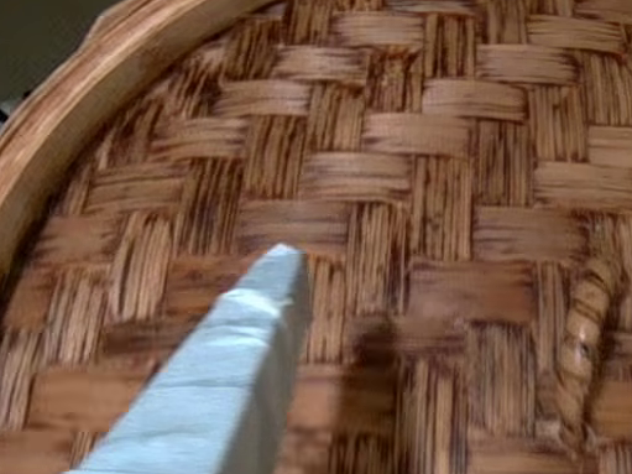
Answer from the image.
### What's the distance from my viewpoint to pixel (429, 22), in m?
It's 0.216 m away.

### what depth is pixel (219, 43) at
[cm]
It's about 22.5 cm away.

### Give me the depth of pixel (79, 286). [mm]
Estimated at 190 mm.

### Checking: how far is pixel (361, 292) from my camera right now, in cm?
Looks like 17.1 cm.

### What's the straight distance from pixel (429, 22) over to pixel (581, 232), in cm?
Around 7.6 cm, point to point.

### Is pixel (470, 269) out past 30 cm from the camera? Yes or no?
No.

